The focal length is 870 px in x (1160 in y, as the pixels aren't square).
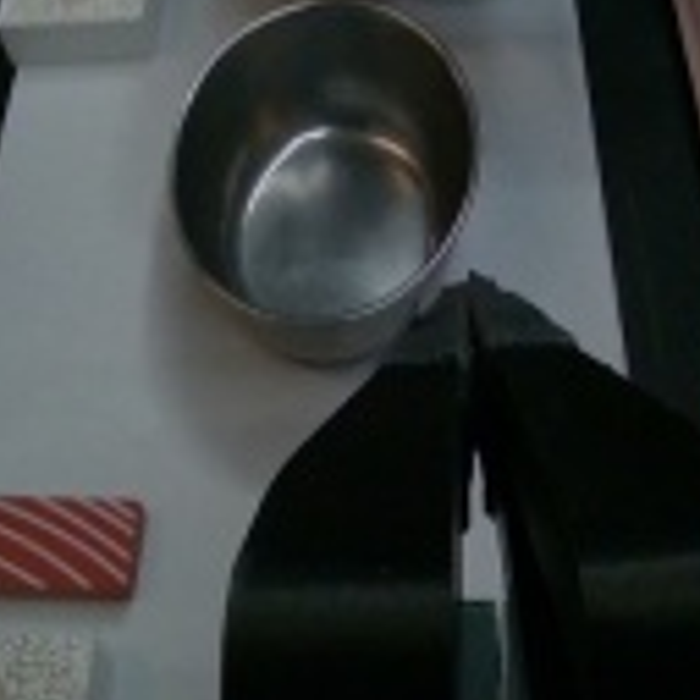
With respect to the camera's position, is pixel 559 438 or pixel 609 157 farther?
pixel 609 157

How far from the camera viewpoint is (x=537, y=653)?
0.111 m

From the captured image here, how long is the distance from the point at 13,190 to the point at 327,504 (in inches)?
13.62

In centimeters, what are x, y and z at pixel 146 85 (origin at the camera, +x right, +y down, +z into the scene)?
(-9.6, -9.4, 41.1)

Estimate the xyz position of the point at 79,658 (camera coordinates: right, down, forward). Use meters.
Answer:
(-0.085, 0.072, 0.291)

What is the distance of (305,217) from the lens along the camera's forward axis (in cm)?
36.9

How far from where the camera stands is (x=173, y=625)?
1.029 feet

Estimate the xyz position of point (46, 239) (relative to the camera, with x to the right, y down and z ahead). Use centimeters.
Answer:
(-12.9, -3.6, 38.1)

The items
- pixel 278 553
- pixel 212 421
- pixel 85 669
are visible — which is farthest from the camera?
pixel 212 421

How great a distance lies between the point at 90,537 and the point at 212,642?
51 millimetres

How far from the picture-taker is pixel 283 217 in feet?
1.212

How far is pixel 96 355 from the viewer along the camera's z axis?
35.7 centimetres

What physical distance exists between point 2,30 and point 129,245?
0.346ft

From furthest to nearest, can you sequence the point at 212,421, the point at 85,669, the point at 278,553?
the point at 212,421
the point at 85,669
the point at 278,553

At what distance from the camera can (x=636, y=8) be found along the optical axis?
409mm

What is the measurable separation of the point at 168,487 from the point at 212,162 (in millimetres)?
98

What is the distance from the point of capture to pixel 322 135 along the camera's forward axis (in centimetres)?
38.2

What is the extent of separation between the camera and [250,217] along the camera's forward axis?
37.0cm

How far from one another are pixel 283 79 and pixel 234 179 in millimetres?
38

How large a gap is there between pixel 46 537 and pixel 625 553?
0.904 feet

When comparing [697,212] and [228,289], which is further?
[697,212]

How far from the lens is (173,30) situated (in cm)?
42.3

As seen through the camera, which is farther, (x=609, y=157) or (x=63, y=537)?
(x=609, y=157)
